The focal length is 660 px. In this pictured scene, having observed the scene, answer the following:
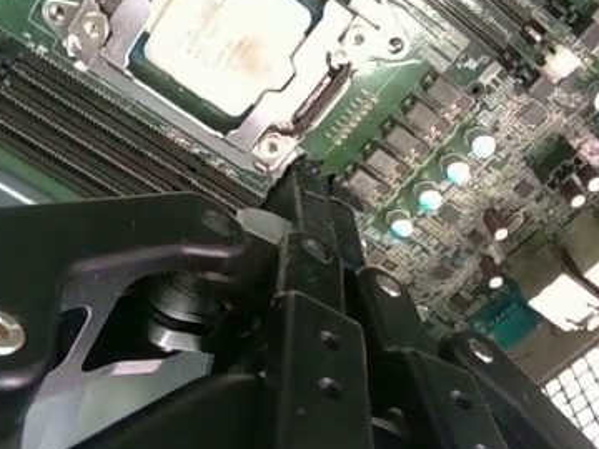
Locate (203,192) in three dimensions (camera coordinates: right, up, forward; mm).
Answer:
(-35, 12, 243)

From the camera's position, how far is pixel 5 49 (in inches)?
8.27

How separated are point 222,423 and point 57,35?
175 millimetres

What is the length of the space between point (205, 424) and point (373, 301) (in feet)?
0.16

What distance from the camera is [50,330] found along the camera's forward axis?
7.2cm

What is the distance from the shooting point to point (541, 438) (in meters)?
0.10

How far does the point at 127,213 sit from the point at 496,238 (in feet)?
0.57

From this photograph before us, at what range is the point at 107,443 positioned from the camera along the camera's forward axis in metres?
0.07

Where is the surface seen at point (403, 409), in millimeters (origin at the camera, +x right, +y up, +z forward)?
(15, -27, 95)

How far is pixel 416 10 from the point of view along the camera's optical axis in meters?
0.21

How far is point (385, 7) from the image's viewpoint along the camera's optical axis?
0.21 metres

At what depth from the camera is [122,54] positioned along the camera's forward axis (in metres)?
0.21

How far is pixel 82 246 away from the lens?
0.09 metres

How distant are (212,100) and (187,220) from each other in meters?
0.12

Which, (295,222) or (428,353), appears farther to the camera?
(295,222)

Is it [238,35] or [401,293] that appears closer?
[401,293]

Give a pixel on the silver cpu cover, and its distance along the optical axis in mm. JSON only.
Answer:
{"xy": [112, 9], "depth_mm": 204}

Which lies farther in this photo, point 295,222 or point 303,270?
point 295,222
